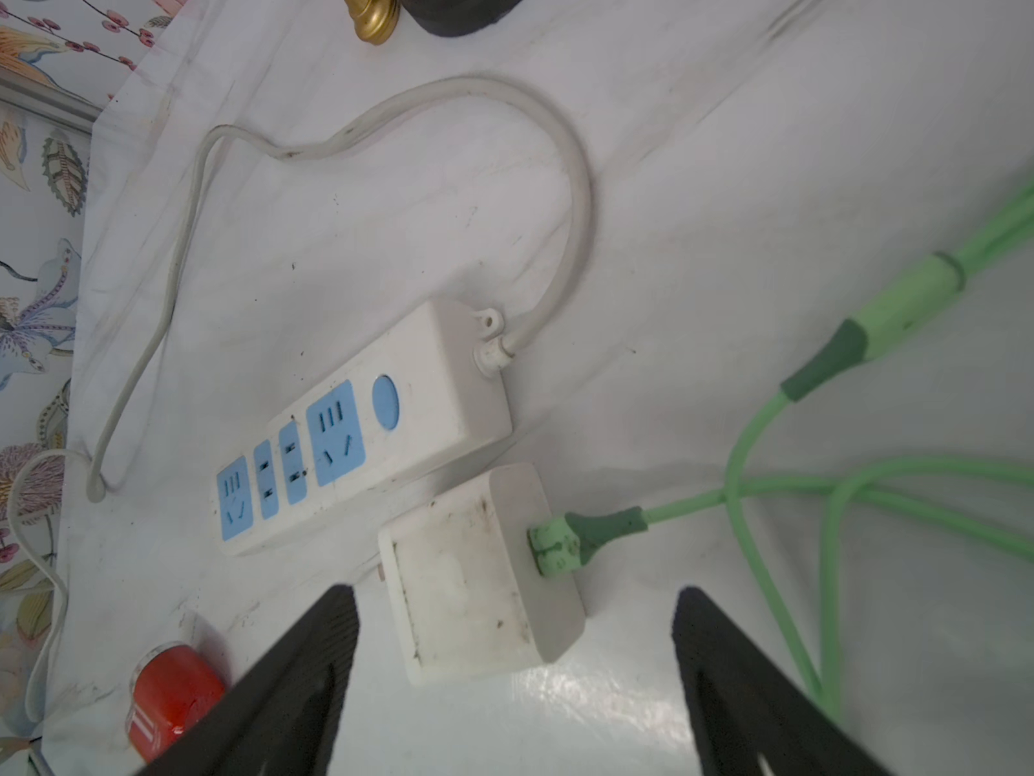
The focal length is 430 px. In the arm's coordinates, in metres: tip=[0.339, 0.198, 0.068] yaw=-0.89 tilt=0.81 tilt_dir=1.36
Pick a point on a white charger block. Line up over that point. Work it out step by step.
White charger block: at (481, 578)
Spot straight below the gripper: (614, 559)
Offset right in the picture ≈ -0.028 m
Offset up in the picture ≈ -0.002 m
Picture right, in the arm's axes = (cos(yaw), sin(yaw)) = (cos(-0.89), sin(-0.89)) = (0.629, -0.777)
Picture up, in the arm's axes = (-sin(yaw), cos(yaw)) = (0.777, 0.629)
Move = offset right × picture right + offset up × picture up = -0.028 × (0.629, -0.777) + (-0.002) × (0.777, 0.629) = (-0.019, 0.020) m
Target = tip + move = (0.339, 0.198) + (-0.019, 0.020) = (0.320, 0.218) m
Length of the move = √((-0.019)² + 0.020²) = 0.028 m
Lined up before the move (within 0.02 m)? 0.028 ≥ 0.02, so no
